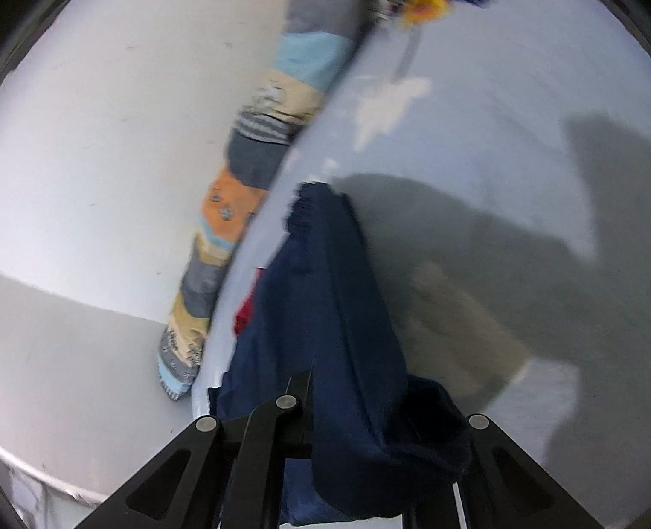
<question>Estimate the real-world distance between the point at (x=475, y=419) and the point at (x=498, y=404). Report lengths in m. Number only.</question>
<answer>0.044</answer>
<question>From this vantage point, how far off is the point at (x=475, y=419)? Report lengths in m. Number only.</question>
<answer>0.061</answer>
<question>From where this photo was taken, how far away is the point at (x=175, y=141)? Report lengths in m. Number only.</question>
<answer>0.871</answer>
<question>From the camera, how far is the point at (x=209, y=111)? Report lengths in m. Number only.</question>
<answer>0.854</answer>
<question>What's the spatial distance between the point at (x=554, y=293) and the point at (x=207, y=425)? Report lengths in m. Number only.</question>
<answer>0.142</answer>
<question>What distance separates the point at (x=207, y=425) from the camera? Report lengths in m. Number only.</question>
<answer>0.063</answer>
